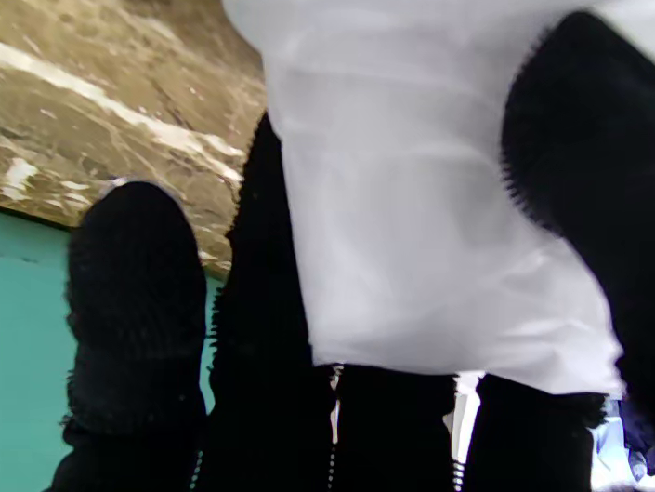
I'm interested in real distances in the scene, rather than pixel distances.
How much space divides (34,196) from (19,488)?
9.8cm

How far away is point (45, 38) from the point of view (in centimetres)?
10.1

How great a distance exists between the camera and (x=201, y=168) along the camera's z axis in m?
0.15

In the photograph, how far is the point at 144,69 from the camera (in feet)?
0.35

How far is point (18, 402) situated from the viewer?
177mm

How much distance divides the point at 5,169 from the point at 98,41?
87 millimetres

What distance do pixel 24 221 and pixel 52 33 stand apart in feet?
0.39

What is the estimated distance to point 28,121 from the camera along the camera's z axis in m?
0.13

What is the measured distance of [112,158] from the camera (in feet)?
0.48

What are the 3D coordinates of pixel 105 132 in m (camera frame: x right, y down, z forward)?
(-0.055, -0.028, 0.134)

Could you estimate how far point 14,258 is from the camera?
189 mm

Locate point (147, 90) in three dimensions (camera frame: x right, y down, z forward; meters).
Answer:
(-0.038, -0.033, 0.113)

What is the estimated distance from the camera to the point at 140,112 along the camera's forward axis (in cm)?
12.2

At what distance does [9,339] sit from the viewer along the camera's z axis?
0.18 meters

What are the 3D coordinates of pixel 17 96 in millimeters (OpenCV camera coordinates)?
(-69, -33, 122)

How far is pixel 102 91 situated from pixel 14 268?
10.3 centimetres
